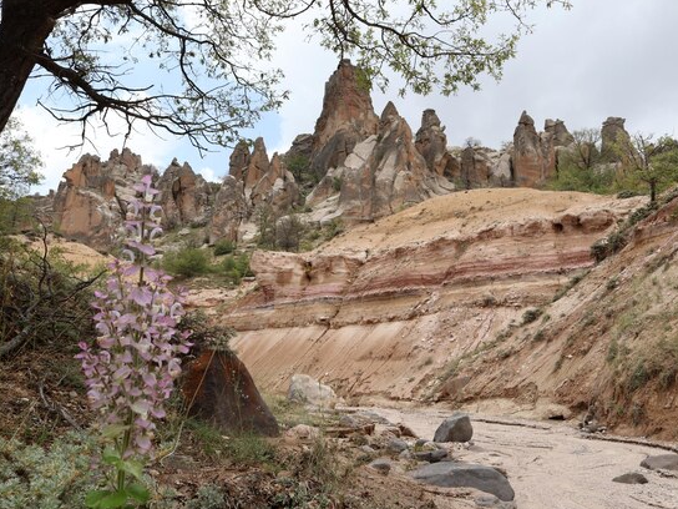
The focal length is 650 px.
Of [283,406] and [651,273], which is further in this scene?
[651,273]

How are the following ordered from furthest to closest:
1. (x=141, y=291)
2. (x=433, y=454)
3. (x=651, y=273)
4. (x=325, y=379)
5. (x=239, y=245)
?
(x=239, y=245)
(x=325, y=379)
(x=651, y=273)
(x=433, y=454)
(x=141, y=291)

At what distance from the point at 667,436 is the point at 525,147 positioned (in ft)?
212

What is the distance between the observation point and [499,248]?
30.4 metres

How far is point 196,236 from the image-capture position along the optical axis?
224 ft

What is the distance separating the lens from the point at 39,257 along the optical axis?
22.0 ft

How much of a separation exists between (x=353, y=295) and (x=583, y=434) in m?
22.0

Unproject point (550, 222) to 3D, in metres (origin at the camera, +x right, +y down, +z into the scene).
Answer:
(9.69, -1.46, 30.09)

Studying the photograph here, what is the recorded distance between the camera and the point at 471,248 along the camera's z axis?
31.7m

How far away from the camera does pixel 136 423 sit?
191 centimetres

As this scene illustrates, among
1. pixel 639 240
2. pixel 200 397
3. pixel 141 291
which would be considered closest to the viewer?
pixel 141 291

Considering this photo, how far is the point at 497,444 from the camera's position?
1063 cm

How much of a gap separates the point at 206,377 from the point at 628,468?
5.27 metres

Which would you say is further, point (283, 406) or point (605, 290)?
point (605, 290)

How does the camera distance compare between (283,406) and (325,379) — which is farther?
(325,379)

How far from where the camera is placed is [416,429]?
44.4 feet

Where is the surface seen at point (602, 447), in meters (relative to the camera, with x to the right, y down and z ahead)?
(4.11, 3.00, 10.22)

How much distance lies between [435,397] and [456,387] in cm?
102

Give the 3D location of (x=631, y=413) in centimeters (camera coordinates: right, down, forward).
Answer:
(527, 287, 1184)

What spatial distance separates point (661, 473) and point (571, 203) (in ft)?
87.3

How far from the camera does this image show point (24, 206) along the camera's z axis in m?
18.3

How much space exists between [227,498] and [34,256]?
4.71 meters

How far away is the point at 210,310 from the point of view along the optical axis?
4033 centimetres
